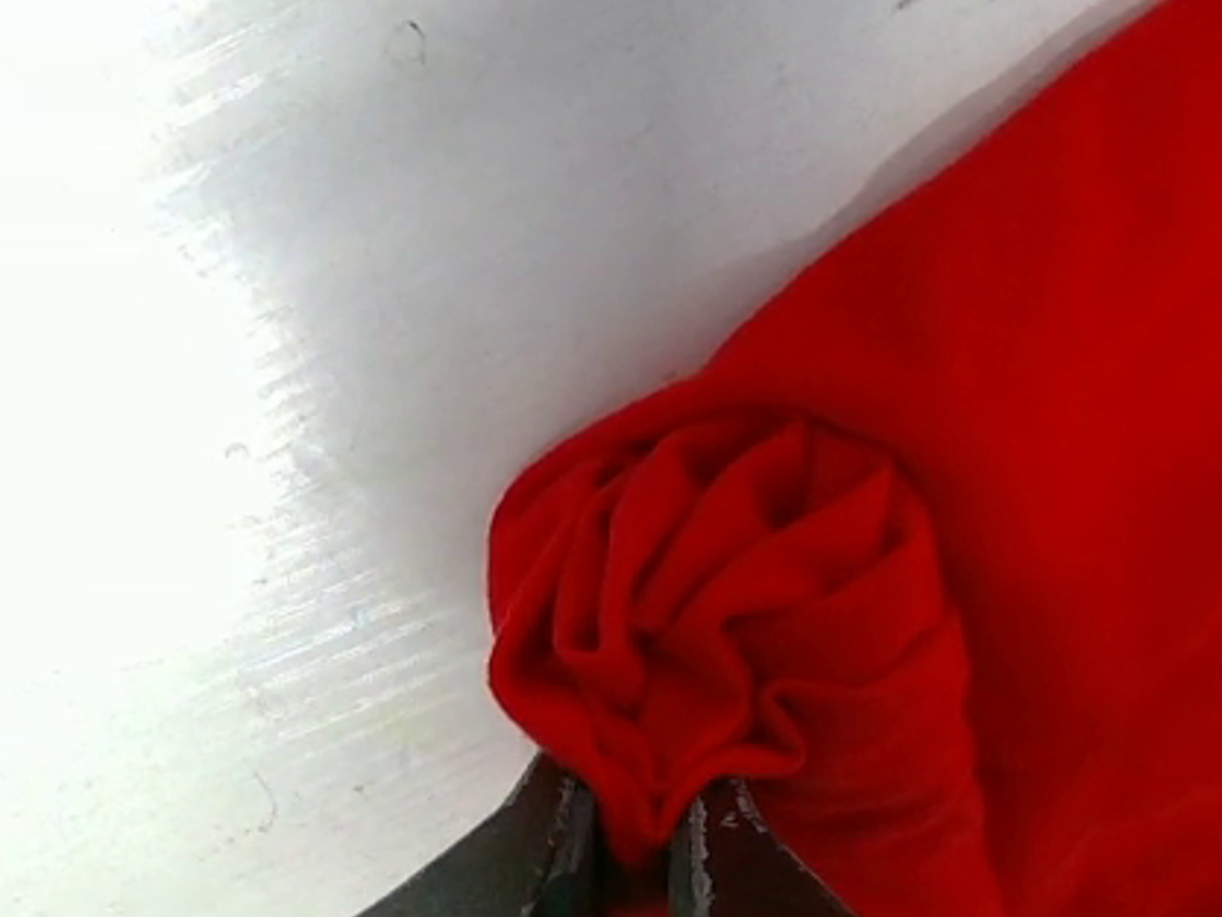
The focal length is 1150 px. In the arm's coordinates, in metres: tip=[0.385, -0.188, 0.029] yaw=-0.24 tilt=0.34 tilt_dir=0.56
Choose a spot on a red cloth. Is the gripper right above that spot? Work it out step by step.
Red cloth: at (1135, 558)
Spot straight below the gripper: (628, 661)
Error right in the picture ≈ 0.071 m
Error up in the picture ≈ 0.012 m
Picture right, in the arm's axes = (cos(yaw), sin(yaw)) = (cos(-0.24), sin(-0.24)) = (0.971, -0.238)
Picture up, in the arm's axes = (-sin(yaw), cos(yaw)) = (0.238, 0.971)
Move = error right × picture right + error up × picture up = 0.071 × (0.971, -0.238) + 0.012 × (0.238, 0.971) = (0.072, -0.005) m
Goal = tip + move = (0.385, -0.188) + (0.072, -0.005) = (0.457, -0.193) m
Distance to move = √(0.072² + (-0.005)²) = 0.072 m
Lined up (within 0.02 m)? 0.072 ≥ 0.02, so no
